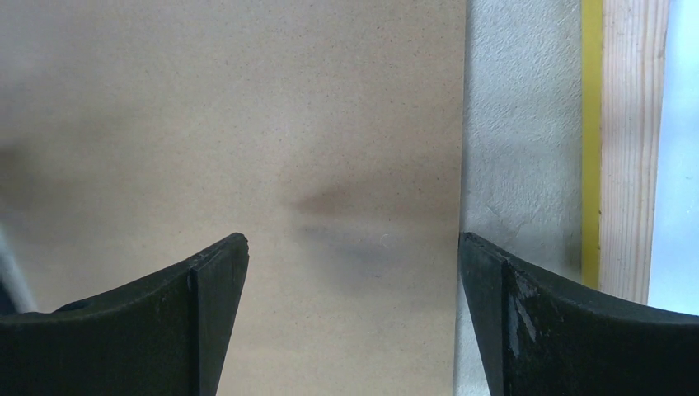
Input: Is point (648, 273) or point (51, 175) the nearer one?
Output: point (648, 273)
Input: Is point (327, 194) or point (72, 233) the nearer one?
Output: point (327, 194)
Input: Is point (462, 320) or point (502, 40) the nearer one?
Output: point (502, 40)
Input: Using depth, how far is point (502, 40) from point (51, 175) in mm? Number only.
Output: 255
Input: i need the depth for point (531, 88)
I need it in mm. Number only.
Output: 123
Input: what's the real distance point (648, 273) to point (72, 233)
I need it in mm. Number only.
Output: 307
